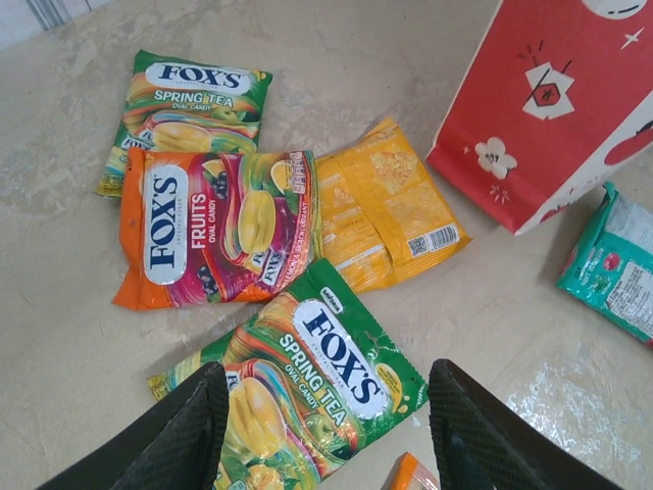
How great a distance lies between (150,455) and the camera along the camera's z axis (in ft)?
0.202

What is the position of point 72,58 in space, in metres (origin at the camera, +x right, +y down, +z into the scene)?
(-0.256, -0.188, 0.403)

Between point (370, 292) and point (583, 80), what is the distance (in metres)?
0.213

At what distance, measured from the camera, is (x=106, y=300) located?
318 millimetres

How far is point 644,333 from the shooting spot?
0.340 meters

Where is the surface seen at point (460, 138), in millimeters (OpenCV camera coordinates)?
(118, -89, 339)

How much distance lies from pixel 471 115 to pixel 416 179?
0.240 feet

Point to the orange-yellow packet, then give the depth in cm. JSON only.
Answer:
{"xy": [393, 209], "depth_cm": 35.9}

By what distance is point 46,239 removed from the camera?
1.087 ft

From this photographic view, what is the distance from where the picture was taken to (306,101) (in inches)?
16.43

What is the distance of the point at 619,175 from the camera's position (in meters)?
0.429

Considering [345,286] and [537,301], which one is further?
[537,301]

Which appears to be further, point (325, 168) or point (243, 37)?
point (243, 37)

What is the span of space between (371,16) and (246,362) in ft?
1.389

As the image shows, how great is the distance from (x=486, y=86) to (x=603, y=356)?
258 millimetres

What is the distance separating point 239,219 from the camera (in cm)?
32.4

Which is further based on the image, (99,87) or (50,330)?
(99,87)

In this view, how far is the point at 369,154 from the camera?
0.371m
